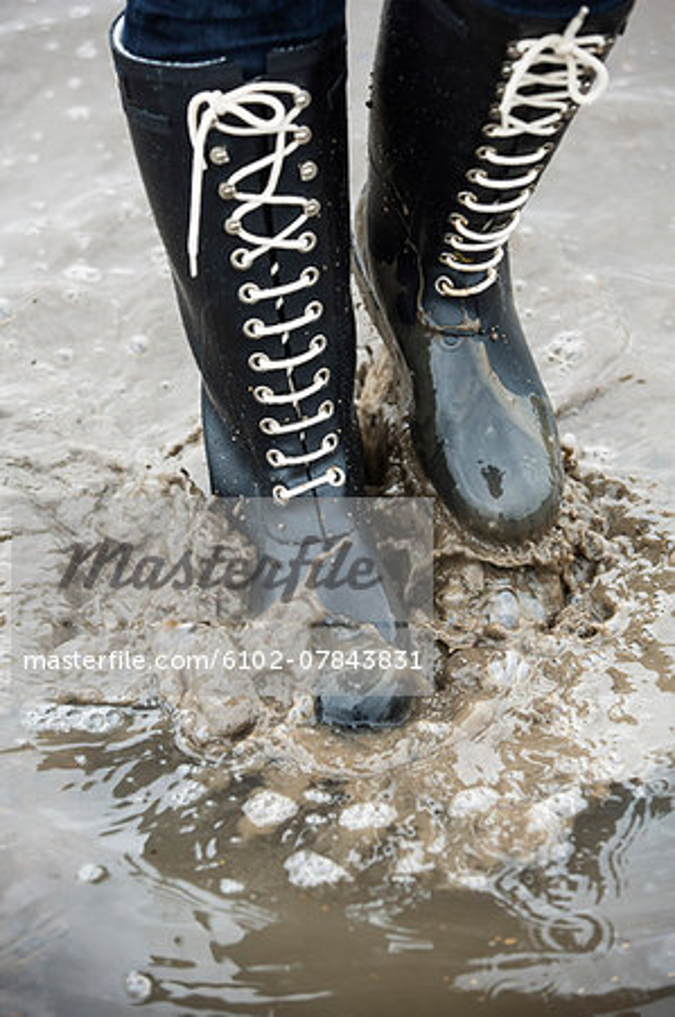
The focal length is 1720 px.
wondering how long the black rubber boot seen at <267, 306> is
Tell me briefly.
The length of the black rubber boot seen at <267, 306> is about 396mm.
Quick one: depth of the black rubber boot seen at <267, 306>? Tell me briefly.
In camera coordinates, the black rubber boot seen at <267, 306> has a depth of 1012mm.
